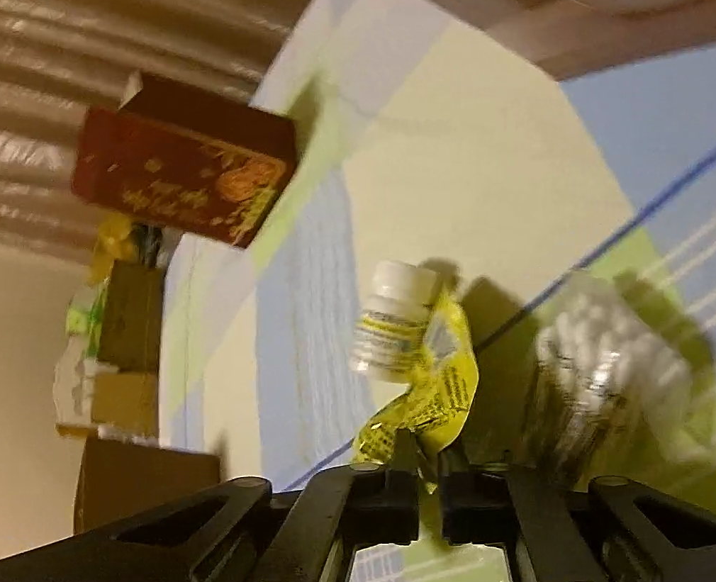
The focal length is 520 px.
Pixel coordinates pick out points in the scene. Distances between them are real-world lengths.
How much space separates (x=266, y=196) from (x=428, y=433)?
0.320 m

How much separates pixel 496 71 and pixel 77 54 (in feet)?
4.837

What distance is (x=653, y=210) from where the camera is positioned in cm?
13.6

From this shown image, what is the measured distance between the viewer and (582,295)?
13.2 centimetres

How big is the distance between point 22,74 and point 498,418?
166.2cm

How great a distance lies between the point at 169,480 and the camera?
39.7cm

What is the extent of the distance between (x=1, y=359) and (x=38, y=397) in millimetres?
221

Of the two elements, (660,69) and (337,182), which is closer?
(660,69)

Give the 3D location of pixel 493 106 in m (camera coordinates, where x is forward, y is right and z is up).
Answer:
(0.211, 0.057, 0.080)

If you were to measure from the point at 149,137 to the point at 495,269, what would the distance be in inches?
11.05

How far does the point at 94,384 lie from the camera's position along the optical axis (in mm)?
1228

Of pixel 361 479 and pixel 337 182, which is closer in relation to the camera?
pixel 361 479

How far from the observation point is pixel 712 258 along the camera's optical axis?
0.383ft

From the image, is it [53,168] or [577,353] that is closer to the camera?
[577,353]

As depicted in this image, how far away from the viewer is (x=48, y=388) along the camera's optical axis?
172.9 centimetres

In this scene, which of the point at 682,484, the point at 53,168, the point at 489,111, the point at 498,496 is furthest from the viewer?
the point at 53,168

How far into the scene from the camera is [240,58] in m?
1.392

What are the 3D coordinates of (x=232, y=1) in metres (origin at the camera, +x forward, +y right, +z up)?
(1.259, -0.367, 0.789)

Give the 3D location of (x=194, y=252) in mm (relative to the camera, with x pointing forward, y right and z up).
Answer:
(663, -214, 51)

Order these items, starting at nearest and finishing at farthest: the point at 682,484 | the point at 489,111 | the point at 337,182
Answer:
1. the point at 682,484
2. the point at 489,111
3. the point at 337,182

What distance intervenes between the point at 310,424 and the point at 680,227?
22.9 cm

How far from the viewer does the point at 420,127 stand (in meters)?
0.259

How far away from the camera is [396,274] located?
19.9cm
